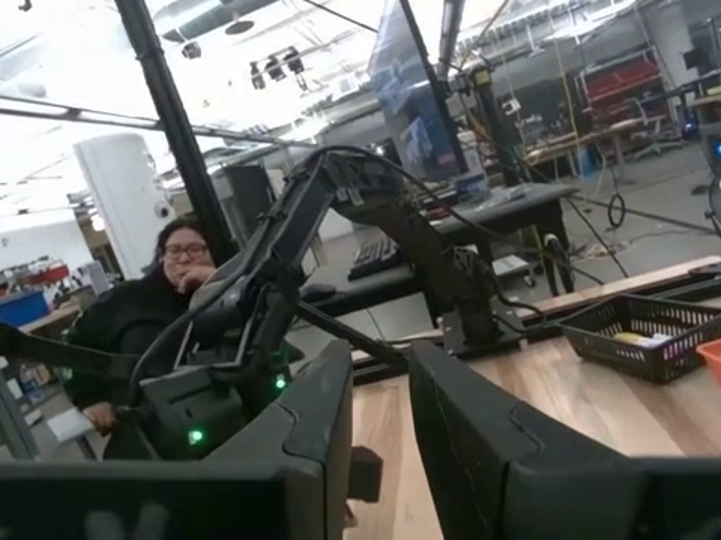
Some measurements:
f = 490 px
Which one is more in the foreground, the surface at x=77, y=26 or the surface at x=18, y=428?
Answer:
the surface at x=18, y=428
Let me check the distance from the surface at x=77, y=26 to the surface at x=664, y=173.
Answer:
approximately 4.84 m
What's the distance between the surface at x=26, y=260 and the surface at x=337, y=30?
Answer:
approximately 3.67 m
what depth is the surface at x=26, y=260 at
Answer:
approximately 4.50 m
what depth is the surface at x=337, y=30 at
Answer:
approximately 4.42 m
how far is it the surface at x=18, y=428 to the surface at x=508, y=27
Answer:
approximately 4.82 m
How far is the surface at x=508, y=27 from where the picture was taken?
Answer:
approximately 4.27 m
